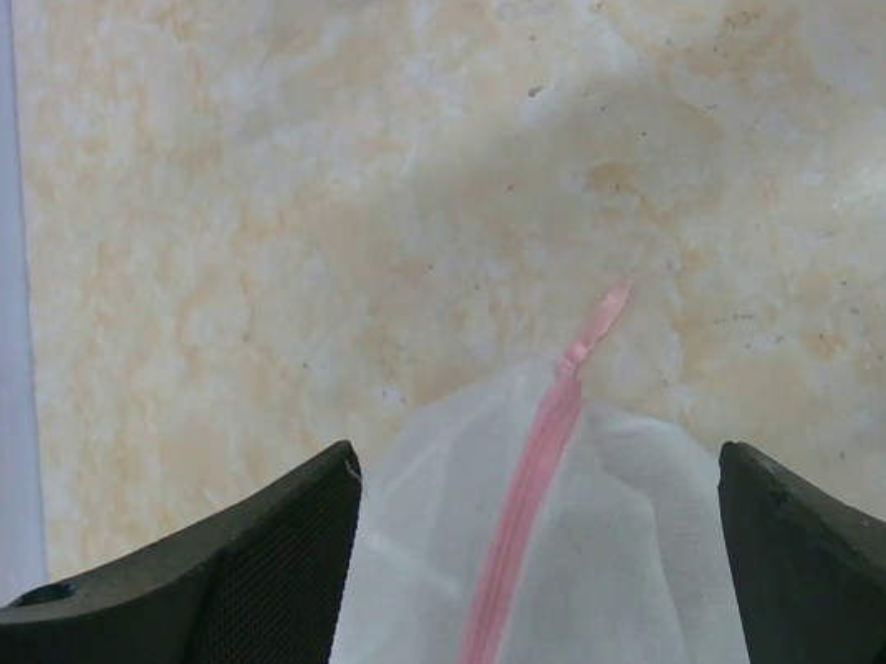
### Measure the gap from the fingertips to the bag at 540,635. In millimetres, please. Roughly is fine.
178 mm

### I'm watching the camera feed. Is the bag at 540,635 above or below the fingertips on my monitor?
below

